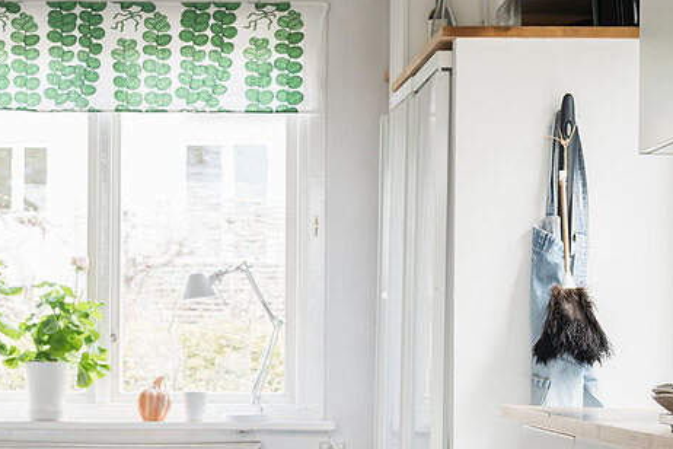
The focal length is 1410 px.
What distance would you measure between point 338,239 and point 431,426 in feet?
4.25

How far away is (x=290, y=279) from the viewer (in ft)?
15.8

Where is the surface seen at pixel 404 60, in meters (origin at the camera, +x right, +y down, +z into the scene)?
(0.20, -0.49, 4.34)

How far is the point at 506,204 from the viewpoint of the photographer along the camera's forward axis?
3566 millimetres

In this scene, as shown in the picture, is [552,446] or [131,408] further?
[131,408]

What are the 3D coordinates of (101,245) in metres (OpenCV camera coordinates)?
(-0.80, 0.07, 4.78)

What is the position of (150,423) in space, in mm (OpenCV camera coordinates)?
(-611, 658, 4601)

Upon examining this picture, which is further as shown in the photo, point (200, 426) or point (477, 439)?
point (200, 426)

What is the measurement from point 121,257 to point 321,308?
707 mm

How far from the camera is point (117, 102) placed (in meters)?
4.70

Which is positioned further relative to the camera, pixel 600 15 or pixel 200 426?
pixel 200 426

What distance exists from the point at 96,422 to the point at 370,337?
38.0 inches

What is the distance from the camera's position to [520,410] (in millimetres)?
2935

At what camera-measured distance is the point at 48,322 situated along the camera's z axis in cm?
457

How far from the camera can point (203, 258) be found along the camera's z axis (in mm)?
4831

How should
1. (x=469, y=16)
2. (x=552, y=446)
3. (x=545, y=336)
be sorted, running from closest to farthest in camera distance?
(x=552, y=446), (x=545, y=336), (x=469, y=16)

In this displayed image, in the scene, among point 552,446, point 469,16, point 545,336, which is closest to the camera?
point 552,446

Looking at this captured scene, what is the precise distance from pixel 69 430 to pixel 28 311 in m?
0.46

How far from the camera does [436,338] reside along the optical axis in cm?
361

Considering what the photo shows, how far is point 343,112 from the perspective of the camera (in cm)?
483

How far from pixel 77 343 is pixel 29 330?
7.1 inches

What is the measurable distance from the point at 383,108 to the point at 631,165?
141cm

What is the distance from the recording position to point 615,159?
358 centimetres
